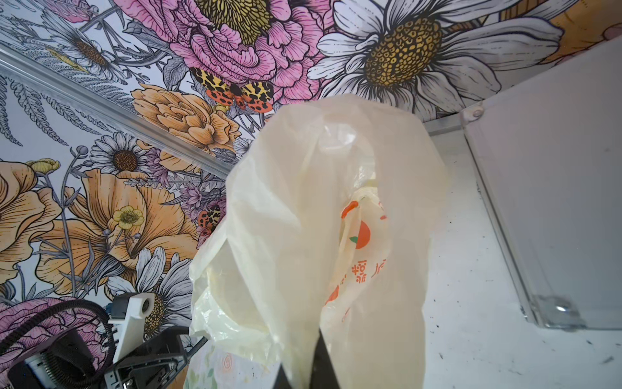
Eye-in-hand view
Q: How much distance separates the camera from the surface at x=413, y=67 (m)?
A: 0.306
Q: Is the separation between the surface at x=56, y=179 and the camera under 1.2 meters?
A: Yes
